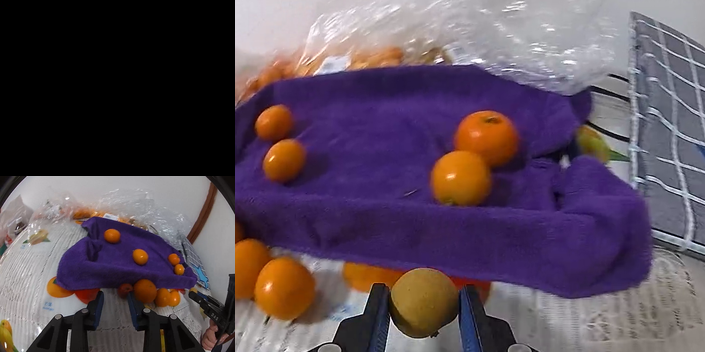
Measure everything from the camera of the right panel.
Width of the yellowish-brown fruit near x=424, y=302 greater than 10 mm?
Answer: Yes.
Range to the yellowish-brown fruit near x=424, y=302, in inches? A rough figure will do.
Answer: The yellowish-brown fruit near x=424, y=302 sits about 4 in away.
